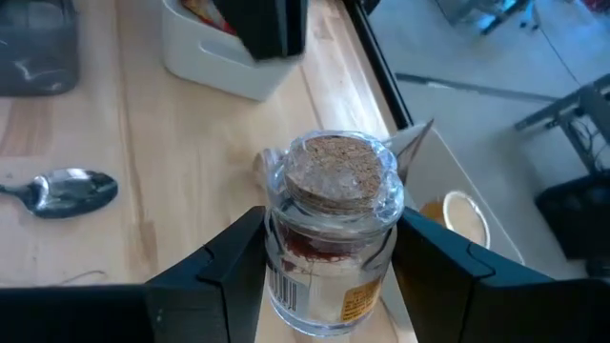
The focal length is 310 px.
The axial distance from the jaws to the dark-handled metal spoon at column 69, row 191 is 10.7 centimeters.
The side of the gripper that the dark-handled metal spoon at column 69, row 191 is on is the left.
In the wrist camera image, pointing straight at the cork stopper at column 334, row 174 requires the gripper to move up.
